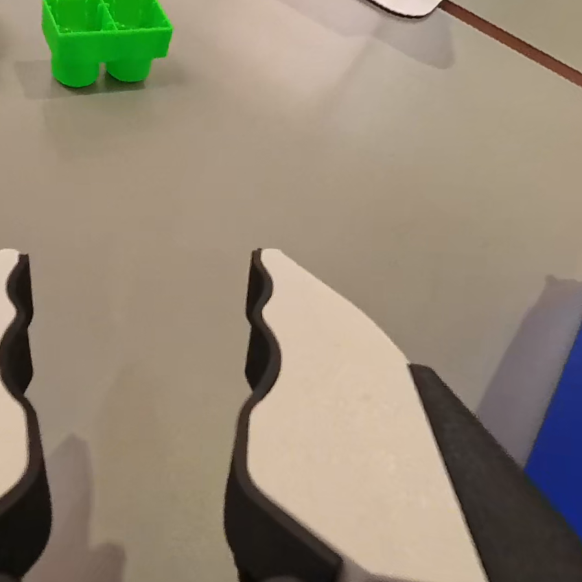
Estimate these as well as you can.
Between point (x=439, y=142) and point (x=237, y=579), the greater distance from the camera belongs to point (x=439, y=142).
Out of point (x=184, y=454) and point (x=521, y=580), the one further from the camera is point (x=184, y=454).
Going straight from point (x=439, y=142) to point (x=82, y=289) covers 25.5 cm.
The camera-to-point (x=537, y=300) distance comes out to 34.1 cm.
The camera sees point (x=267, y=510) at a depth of 7.0 cm.
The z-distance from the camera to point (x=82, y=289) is 23.2 cm.
